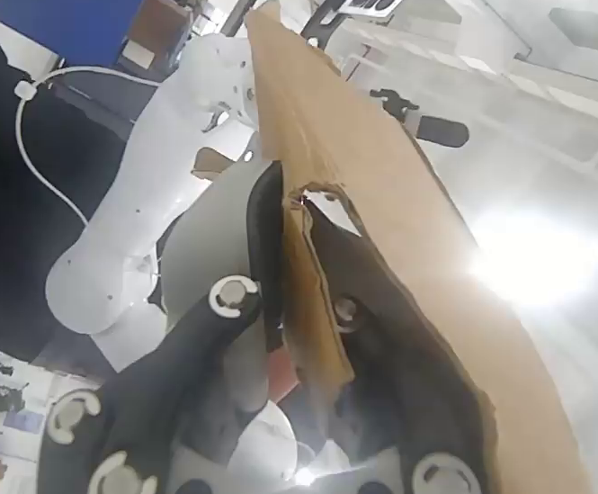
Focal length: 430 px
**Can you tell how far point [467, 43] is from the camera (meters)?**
approximately 6.064 m

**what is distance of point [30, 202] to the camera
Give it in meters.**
approximately 0.691 m

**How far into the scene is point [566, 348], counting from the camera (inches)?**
approximately 195.3 in

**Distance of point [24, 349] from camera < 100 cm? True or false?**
true

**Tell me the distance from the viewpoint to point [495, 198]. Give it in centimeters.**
approximately 611.2 cm

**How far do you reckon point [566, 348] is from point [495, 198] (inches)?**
approximately 85.8 in

